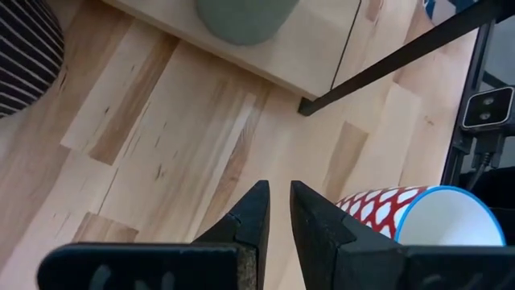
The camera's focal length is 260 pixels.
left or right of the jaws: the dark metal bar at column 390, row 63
right
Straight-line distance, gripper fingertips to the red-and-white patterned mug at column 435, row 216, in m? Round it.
Something like 0.15 m.
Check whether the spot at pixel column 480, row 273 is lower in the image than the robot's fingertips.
Yes.
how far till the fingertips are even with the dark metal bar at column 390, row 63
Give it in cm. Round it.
About 6 cm.
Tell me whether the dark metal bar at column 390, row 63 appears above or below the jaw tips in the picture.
The dark metal bar at column 390, row 63 appears above the jaw tips in the picture.
